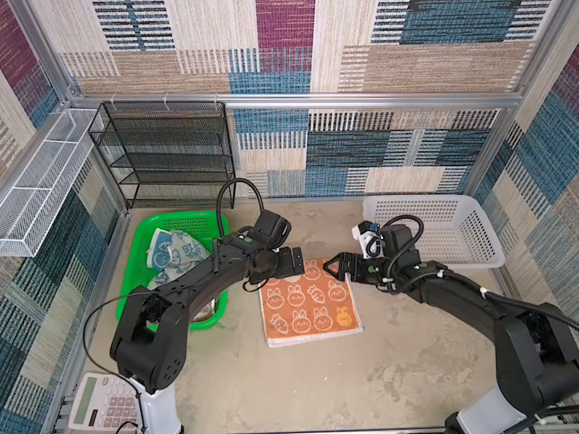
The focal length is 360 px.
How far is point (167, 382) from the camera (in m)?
0.517
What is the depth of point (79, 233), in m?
1.003
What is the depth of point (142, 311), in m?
0.531
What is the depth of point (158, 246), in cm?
105.1
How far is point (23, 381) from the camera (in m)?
0.785
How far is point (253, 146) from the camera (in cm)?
111.0
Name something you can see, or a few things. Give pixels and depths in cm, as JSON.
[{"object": "white wire mesh tray", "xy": [21, 225], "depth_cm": 71.6}, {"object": "white desk calculator", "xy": [102, 402], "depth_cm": 80.6}, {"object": "black wire mesh shelf", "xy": [156, 154], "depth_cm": 111.4}]
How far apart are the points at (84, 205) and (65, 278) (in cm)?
22.2
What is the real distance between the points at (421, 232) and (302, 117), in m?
0.503
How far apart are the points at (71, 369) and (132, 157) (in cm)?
62.3
